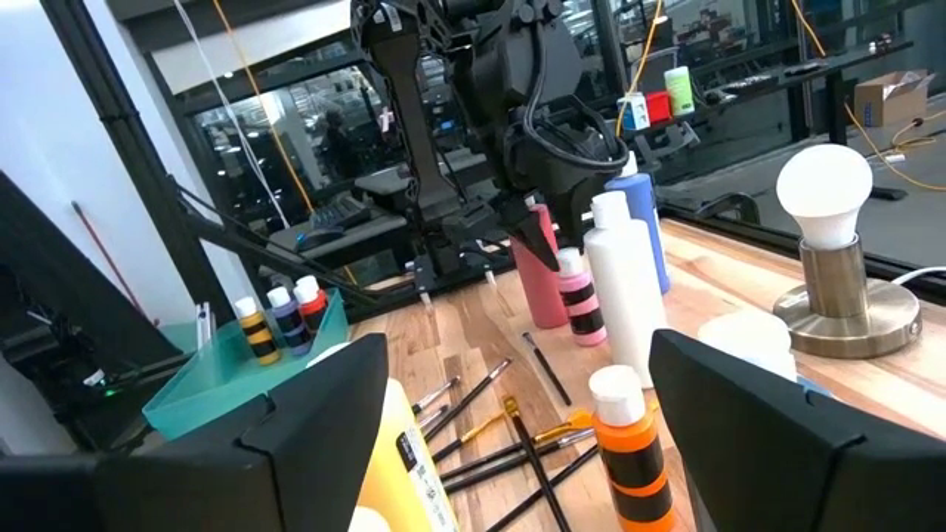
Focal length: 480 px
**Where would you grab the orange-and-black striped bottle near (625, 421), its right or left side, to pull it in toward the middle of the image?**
left

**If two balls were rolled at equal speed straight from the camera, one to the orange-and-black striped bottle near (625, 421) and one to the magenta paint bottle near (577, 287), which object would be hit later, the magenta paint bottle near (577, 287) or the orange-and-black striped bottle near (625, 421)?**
the magenta paint bottle

